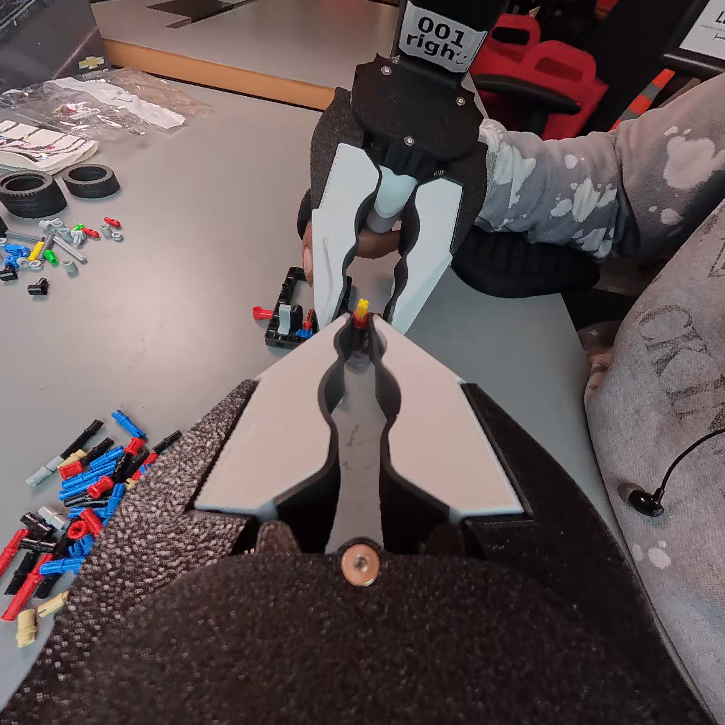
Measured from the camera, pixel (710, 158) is 9.7 inches away.
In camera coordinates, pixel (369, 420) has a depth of 8.7 inches.
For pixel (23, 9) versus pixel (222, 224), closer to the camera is pixel (222, 224).
